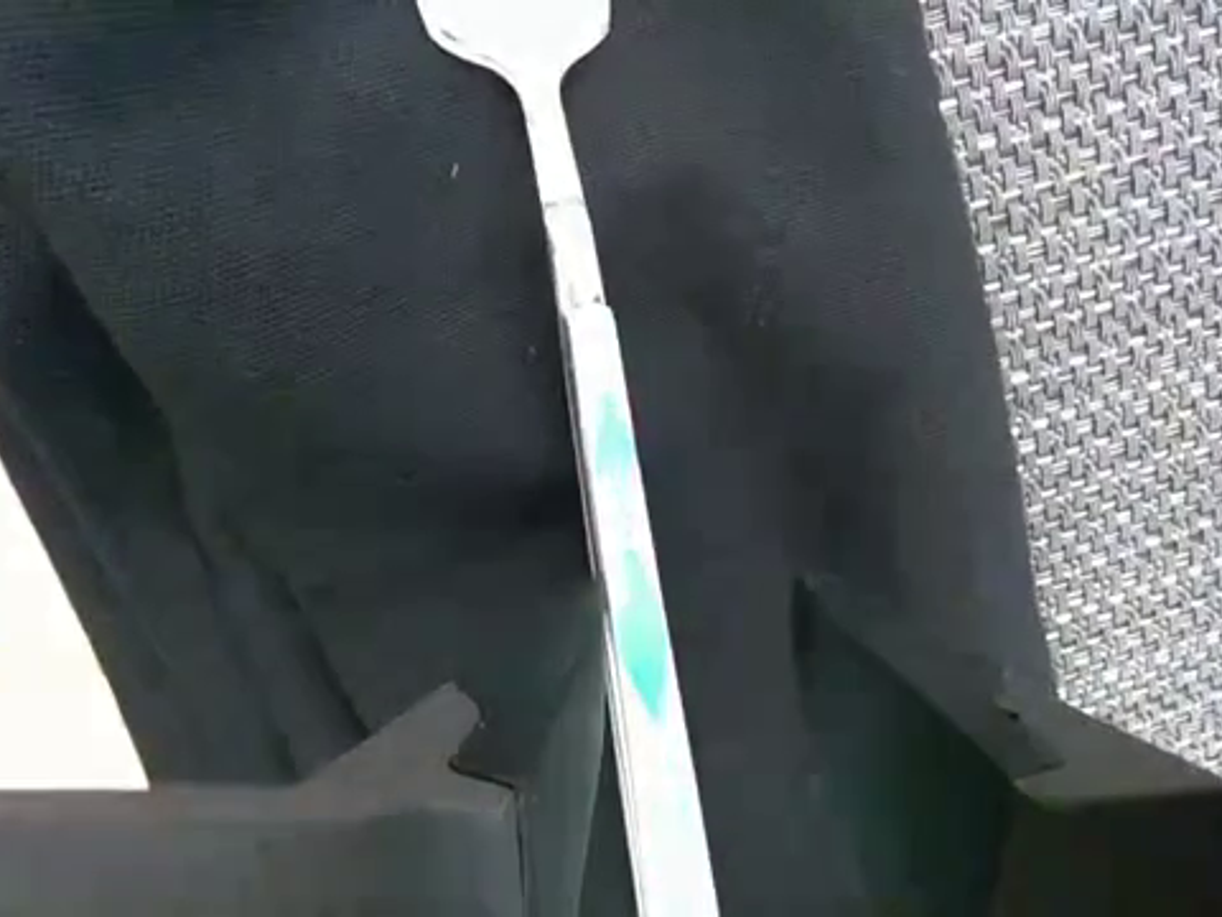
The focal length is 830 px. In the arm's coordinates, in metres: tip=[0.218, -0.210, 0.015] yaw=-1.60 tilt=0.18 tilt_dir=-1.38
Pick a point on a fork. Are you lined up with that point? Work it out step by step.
Fork: at (602, 436)
Where the gripper would land: (672, 555)
Gap right in the image ≈ -0.012 m
Gap up in the image ≈ 0.020 m
Image right, in the arm's axes = (cos(yaw), sin(yaw)) = (cos(-1.60), sin(-1.60)) = (-0.029, -1.000)
Image up, in the arm's axes = (-sin(yaw), cos(yaw)) = (1.000, -0.029)
Move = gap right * image right + gap up * image up = -0.012 * (-0.029, -1.000) + 0.020 * (1.000, -0.029) = (0.020, 0.011) m
Target = tip + move = (0.218, -0.210) + (0.020, 0.011) = (0.238, -0.199) m
Distance to move = sqrt(0.020^2 + 0.011^2) = 0.023 m
Lined up (within 0.02 m)? 0.023 >= 0.02, so no
